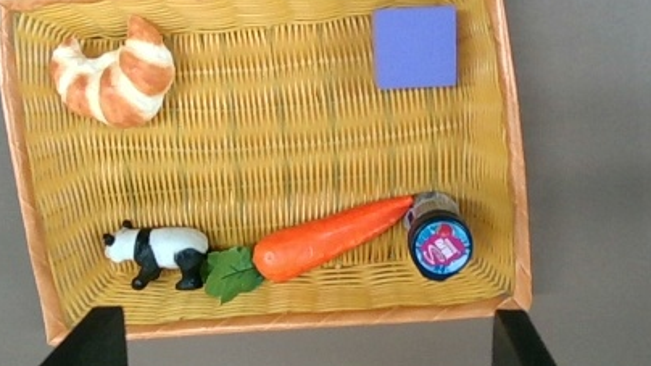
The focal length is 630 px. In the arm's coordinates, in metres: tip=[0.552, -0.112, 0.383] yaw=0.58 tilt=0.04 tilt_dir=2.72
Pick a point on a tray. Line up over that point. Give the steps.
Tray: at (23, 186)
Going straight down, the gripper lands at: (347, 158)
Gap right in the picture ≈ -0.255 m
Gap up in the picture ≈ -0.010 m
Picture right, in the arm's axes = (cos(yaw), sin(yaw)) = (cos(0.58), sin(0.58)) = (0.836, 0.548)
Picture up, in the arm's axes = (-sin(yaw), cos(yaw)) = (-0.548, 0.836)
Move = gap right × picture right + gap up × picture up = -0.255 × (0.836, 0.548) + (-0.010) × (-0.548, 0.836) = (-0.208, -0.148) m
New position = tip + move = (0.552, -0.112) + (-0.208, -0.148) = (0.344, -0.260) m
Distance to move = √((-0.208)² + (-0.148)²) = 0.255 m
Lined up before the move (within 0.02 m)? 0.255 ≥ 0.02, so no
